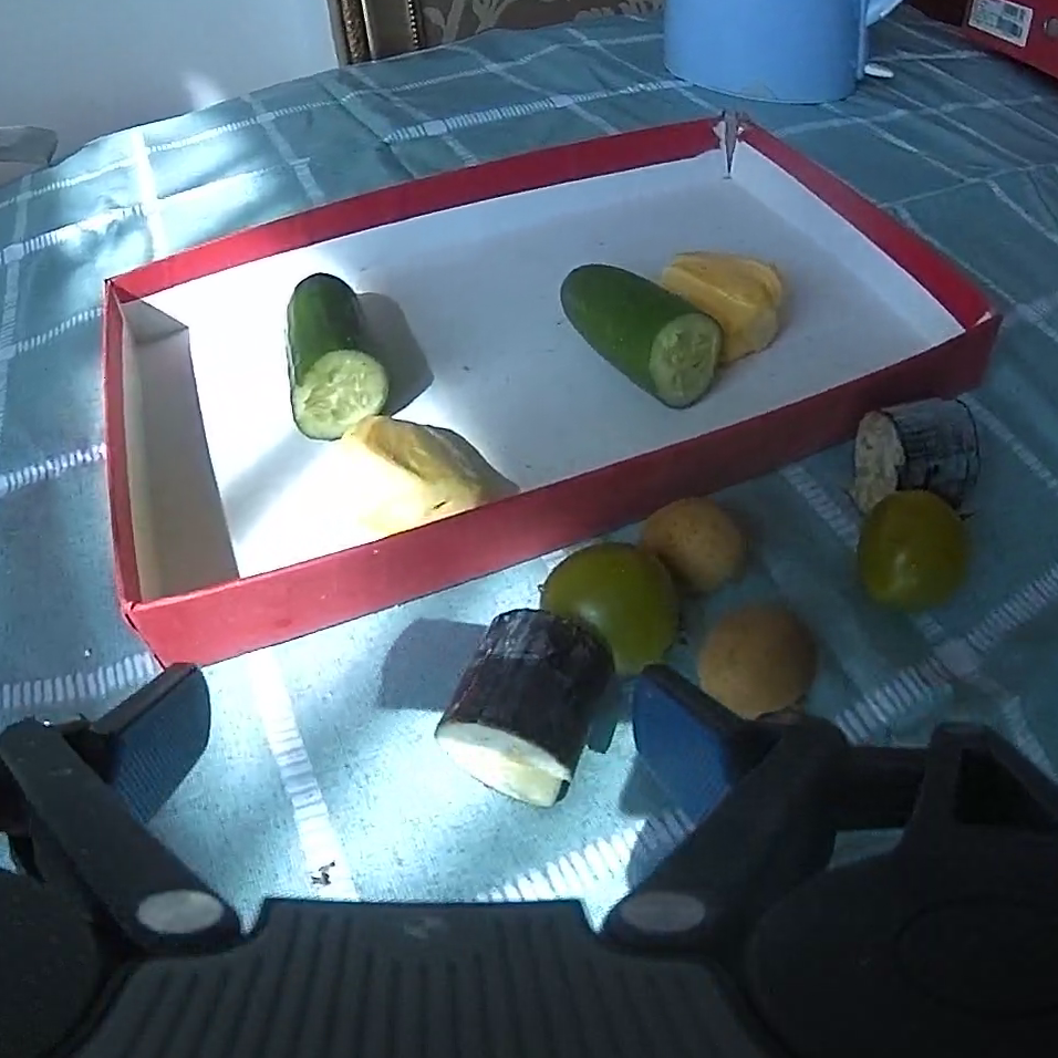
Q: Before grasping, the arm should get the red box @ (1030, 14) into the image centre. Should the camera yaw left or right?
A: right
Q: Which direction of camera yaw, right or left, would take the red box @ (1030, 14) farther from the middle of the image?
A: left
